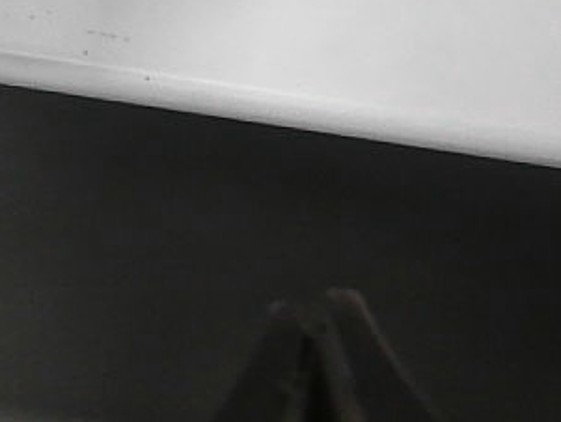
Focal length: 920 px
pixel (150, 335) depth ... 112 cm
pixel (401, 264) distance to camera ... 115 cm
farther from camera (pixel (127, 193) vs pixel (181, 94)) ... Pixel (127, 193)
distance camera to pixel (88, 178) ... 119 cm
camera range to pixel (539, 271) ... 114 cm
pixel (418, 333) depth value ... 112 cm
